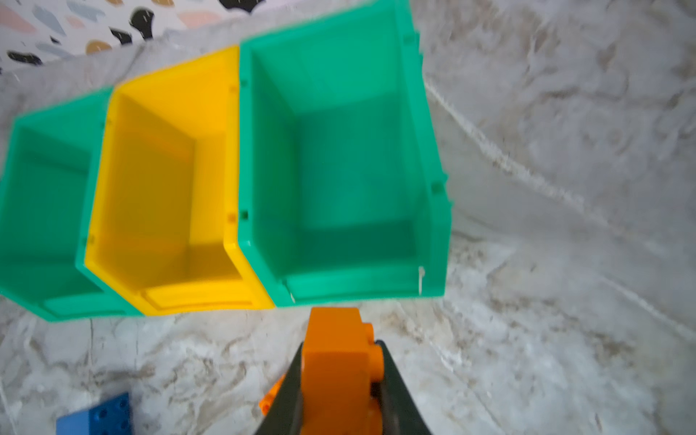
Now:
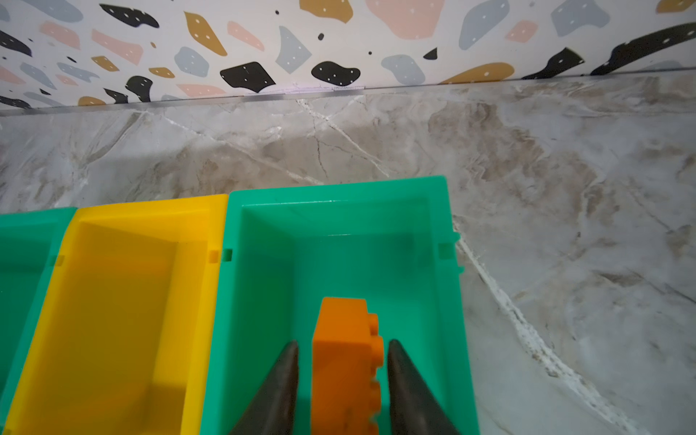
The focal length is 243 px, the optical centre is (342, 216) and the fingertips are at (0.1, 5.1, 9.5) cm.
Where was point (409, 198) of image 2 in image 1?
[380, 15]
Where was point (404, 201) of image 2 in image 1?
[377, 19]
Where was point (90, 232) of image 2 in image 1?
[128, 103]
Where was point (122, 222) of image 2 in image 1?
[152, 96]
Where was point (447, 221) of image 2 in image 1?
[409, 21]
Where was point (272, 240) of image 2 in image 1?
[278, 97]
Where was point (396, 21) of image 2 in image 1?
out of view
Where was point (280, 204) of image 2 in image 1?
[281, 41]
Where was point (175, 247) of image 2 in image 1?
[194, 143]
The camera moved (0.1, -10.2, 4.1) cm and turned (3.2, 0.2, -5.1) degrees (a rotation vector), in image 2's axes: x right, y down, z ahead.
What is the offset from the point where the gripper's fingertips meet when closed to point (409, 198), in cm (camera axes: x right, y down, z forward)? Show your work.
Match in image 1: (380, 15)
Lens distortion: small, but non-square pixels can throw off triangulation
Depth by eye ~ 12.4 cm
Right of the camera = (x - centre x) * depth / focal length = (409 - 342) * 12.4 / 243 = 3.4 cm
Down from the camera = (y - centre y) * depth / focal length = (198 - 216) * 12.4 / 243 = -0.9 cm
Offset = (right, down, depth) - fingertips = (3.4, -0.9, 12.4) - (0.1, 5.1, 9.5) = (3.3, -6.0, 2.9) cm
Between the fingers? no
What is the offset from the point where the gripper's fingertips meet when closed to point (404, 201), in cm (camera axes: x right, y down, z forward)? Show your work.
Match in image 1: (377, 19)
Lens distortion: small, but non-square pixels can throw off triangulation
Depth by eye ~ 12.6 cm
Right of the camera = (x - centre x) * depth / focal length = (404 - 342) * 12.6 / 243 = 3.2 cm
Down from the camera = (y - centre y) * depth / focal length = (201 - 216) * 12.6 / 243 = -0.8 cm
Offset = (right, down, depth) - fingertips = (3.2, -0.8, 12.6) - (0.1, 5.1, 9.5) = (3.1, -5.9, 3.1) cm
Between the fingers? no
